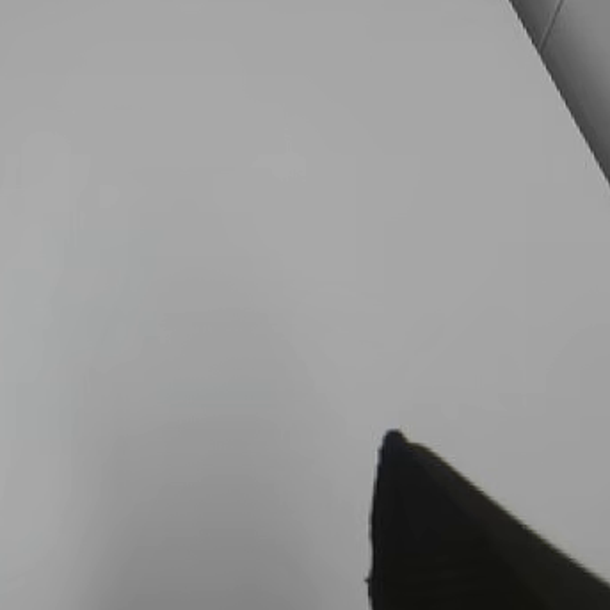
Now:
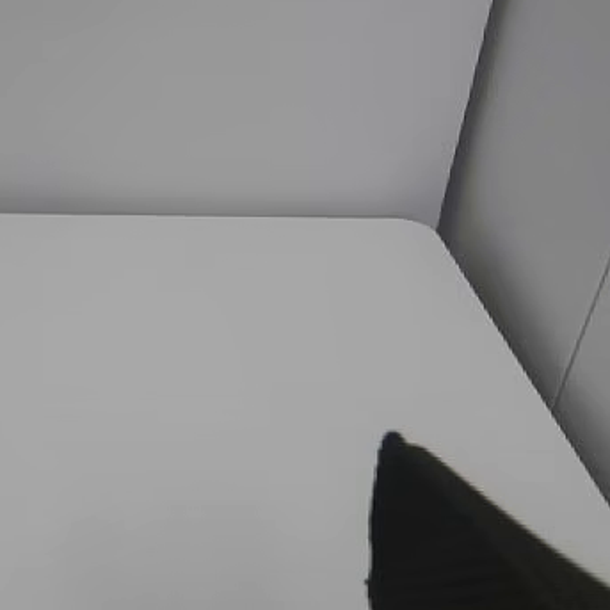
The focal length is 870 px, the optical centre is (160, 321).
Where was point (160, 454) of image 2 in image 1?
[136, 117]
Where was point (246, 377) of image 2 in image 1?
[222, 33]
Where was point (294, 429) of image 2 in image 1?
[271, 83]
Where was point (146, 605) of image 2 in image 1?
[128, 258]
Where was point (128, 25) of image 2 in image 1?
out of view
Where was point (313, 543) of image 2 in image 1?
[288, 192]
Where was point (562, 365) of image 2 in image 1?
out of view
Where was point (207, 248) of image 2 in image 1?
out of view
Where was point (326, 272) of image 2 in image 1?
out of view
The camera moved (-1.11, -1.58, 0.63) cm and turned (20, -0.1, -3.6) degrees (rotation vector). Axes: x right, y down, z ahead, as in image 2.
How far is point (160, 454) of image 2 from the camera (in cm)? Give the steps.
In image 1: (136, 117)
Lens distortion: small
Corrected for the turn = (136, 117) rotated by (-20, 0.1, 3.6) degrees = (141, 424)
Disparity in y = 424 - 454 = -30 px
Pixels from centre = 424 - 321 = 103 px
Depth = (focal length * move down - pixels from centre * move ahead) / disparity = (870 * (-1.58) - 103 * 0.63) / (-30) = (-1374.6 - 64.89) / (-30) = -1439.49 / (-30) = 48.0 cm
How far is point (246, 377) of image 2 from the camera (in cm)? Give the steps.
In image 1: (222, 33)
Lens distortion: small
Corrected for the turn = (222, 33) rotated by (-20, 0.1, 3.6) degrees = (228, 351)
Disparity in y = 351 - 377 = -26 px
Pixels from centre = 351 - 321 = 30 px
Depth = (focal length * move down - pixels from centre * move ahead) / disparity = (870 * (-1.58) - 30 * 0.63) / (-26) = (-1374.6 - 18.9) / (-26) = -1393.5 / (-26) = 53.6 cm
